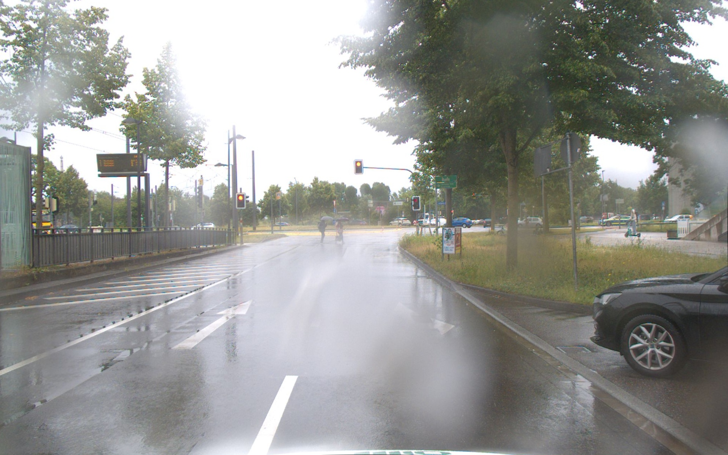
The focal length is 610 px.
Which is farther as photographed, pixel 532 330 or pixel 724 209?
pixel 724 209

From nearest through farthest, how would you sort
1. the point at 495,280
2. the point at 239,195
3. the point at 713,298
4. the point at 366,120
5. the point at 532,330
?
the point at 713,298 < the point at 532,330 < the point at 495,280 < the point at 366,120 < the point at 239,195

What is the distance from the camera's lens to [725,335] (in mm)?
5615

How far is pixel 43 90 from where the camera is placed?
15.2 m

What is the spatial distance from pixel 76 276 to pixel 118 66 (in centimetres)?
516

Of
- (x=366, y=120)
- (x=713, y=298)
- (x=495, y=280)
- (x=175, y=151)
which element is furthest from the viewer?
(x=366, y=120)

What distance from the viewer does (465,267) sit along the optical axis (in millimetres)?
17053

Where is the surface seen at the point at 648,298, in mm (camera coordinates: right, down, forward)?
(2770, 713, 6089)

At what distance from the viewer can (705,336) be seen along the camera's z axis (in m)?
5.76

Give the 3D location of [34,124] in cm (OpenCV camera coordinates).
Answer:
(-864, -245, 1577)

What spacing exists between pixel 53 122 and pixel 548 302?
12371 mm

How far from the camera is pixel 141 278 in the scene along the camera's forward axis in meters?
16.7

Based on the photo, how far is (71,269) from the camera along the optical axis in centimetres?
1538

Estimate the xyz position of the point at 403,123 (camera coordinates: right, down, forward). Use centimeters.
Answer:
(141, -406, 2595)

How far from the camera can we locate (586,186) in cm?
5854

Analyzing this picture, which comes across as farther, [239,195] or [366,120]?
[239,195]

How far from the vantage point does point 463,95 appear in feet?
61.2

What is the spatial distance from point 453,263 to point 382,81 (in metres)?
5.70

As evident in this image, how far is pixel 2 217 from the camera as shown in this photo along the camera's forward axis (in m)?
12.7

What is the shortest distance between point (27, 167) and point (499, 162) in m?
15.3

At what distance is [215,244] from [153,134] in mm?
9055

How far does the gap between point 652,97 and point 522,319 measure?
622 cm

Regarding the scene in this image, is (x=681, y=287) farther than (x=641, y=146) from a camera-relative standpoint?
No
